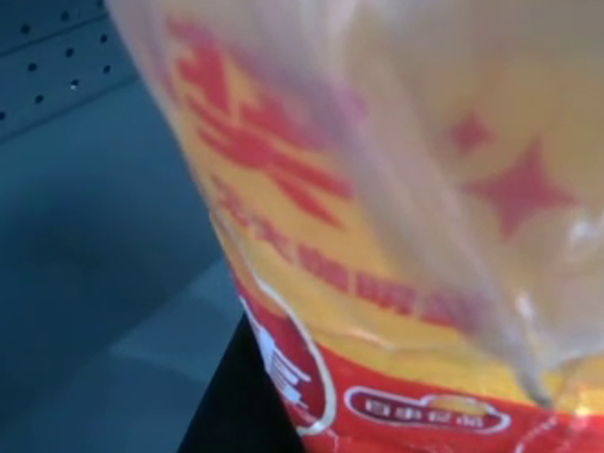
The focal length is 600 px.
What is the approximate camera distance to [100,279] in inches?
13.07

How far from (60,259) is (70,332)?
0.151 ft

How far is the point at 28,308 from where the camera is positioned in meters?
0.31

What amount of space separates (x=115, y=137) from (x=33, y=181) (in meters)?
0.06

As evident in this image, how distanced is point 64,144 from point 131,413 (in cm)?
18.3

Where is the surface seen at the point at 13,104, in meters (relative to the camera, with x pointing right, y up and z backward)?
(-0.165, 0.070, -0.369)

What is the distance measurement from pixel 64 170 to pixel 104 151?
0.03 meters

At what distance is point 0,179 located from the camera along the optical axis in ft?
1.20

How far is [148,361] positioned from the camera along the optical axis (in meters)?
0.30

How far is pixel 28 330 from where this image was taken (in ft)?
1.00

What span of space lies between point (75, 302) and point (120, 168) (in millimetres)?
99

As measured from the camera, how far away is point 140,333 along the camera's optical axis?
1.030 feet

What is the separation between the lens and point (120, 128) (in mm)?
407

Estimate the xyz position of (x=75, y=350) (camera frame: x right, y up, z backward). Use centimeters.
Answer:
(-10.7, -6.0, -30.3)

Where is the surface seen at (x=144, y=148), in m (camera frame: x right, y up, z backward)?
(-0.098, 0.049, -0.397)

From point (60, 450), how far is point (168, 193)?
159 millimetres

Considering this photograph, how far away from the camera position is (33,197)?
360 mm

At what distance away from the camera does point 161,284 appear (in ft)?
1.10
